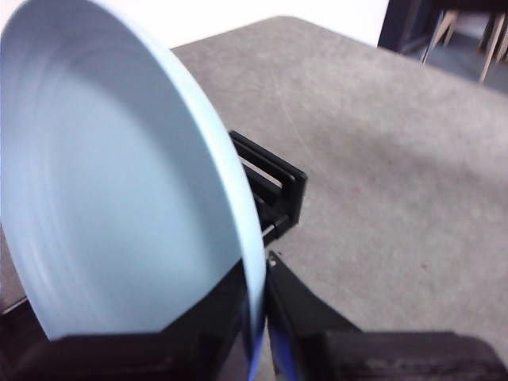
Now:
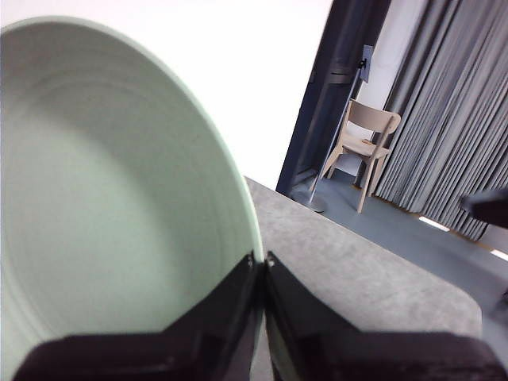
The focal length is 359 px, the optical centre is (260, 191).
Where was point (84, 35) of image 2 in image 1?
out of view
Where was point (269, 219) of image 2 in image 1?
[356, 70]
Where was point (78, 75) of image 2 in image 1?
out of view
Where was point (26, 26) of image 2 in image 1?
out of view
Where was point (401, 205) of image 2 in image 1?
out of view
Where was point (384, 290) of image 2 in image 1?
[484, 132]
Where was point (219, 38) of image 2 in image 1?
out of view
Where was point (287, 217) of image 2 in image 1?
[378, 67]
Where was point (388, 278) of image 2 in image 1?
[492, 121]
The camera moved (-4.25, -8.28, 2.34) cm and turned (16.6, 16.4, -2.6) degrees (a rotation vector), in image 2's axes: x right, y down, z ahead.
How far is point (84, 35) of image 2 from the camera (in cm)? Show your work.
In image 1: out of view, so can't triangulate
Estimated depth ≈ 13.9 cm
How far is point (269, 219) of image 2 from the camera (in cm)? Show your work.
In image 1: (356, 70)
Lens distortion: small
With the camera's turn undone = (356, 70) rotated by (-16.6, -16.4, 2.6) degrees = (251, 183)
Shift in y = 183 - 219 = -36 px
Pixels from centre = 183 - 191 = -8 px
Depth = (focal length * move down - pixels from centre * move ahead) / shift = (359 * (-8.28) - (-8) * 2.34) / (-36) = (-2972.52 - (-18.72)) / (-36) = -2953.8 / (-36) = 82.1 cm
